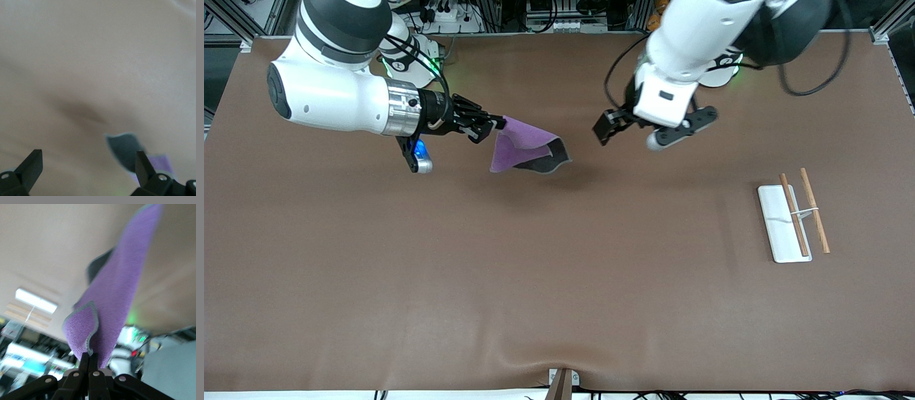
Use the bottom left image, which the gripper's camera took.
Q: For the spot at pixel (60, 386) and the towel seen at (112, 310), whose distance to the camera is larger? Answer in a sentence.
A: Of the spot at pixel (60, 386) and the towel seen at (112, 310), the one farther from the camera is the towel seen at (112, 310).
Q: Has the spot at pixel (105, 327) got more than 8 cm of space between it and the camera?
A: Yes.
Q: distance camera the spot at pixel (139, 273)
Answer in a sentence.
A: Relative to the camera, the spot at pixel (139, 273) sits at a depth of 17 cm.
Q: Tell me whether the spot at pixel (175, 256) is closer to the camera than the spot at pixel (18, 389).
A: No.
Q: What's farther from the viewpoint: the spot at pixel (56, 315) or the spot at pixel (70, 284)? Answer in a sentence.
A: Between the spot at pixel (56, 315) and the spot at pixel (70, 284), the greater distance from the camera belongs to the spot at pixel (56, 315).
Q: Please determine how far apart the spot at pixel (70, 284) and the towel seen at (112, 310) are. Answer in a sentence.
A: Going straight from the spot at pixel (70, 284) to the towel seen at (112, 310) covers 62 cm.
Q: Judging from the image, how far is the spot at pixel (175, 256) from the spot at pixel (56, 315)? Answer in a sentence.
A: The Euclidean distance from the spot at pixel (175, 256) to the spot at pixel (56, 315) measures 81 cm.
